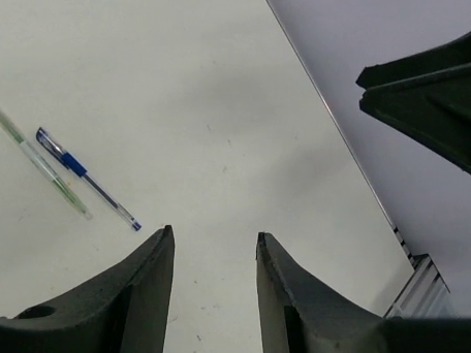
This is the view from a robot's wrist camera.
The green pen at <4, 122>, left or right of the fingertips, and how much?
Left 22.7 centimetres

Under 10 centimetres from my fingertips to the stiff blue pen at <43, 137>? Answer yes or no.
No

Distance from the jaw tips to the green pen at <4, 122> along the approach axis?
22.8 centimetres

